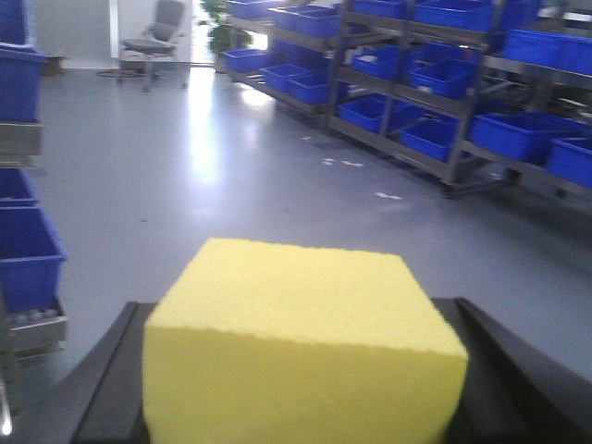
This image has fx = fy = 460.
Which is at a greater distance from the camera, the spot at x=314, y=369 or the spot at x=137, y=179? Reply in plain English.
Seen from the camera, of the spot at x=314, y=369 and the spot at x=137, y=179 the further one is the spot at x=137, y=179.
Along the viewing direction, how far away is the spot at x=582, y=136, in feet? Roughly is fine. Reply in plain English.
The spot at x=582, y=136 sits 8 ft from the camera.
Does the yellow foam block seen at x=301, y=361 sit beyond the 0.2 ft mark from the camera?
yep
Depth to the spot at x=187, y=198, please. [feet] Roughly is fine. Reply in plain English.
The range from the camera to the spot at x=187, y=198 is 8 ft.
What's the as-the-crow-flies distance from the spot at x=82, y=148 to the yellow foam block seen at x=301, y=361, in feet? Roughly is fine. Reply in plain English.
The distance separating the spot at x=82, y=148 and the yellow foam block seen at x=301, y=361 is roughly 11 ft.
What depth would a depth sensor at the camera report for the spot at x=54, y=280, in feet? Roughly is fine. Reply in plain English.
Judging by eye, the spot at x=54, y=280 is 5 ft from the camera.
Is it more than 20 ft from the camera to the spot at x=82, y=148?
nope
